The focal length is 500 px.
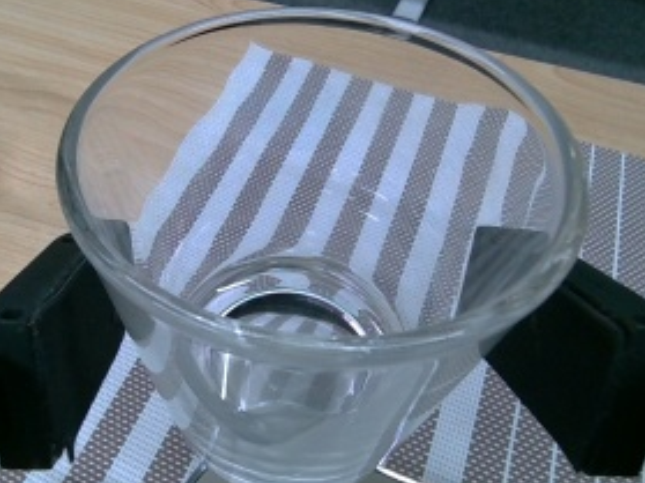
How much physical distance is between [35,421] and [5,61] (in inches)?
10.58

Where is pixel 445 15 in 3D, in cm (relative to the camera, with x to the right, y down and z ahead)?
(32.3, -60.9, 139.5)

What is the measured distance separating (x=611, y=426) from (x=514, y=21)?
1.529 metres

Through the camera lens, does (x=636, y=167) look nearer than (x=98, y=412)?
No

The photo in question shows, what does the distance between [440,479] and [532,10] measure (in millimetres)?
1539

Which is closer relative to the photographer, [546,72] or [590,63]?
[546,72]

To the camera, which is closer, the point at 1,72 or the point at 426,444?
the point at 426,444

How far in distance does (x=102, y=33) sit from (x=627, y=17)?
61.40 inches

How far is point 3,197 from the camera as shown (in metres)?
0.206

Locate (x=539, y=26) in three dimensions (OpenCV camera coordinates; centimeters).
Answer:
(56.1, -56.3, 139.0)

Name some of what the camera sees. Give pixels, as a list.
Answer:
- clear glass (322, 276)

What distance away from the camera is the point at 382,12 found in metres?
1.388

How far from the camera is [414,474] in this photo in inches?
6.32

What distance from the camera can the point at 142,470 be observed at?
0.153m

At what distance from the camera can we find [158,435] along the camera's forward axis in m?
0.159

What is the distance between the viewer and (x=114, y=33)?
0.903ft

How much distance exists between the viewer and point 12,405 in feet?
0.202

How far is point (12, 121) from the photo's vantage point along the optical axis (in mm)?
232
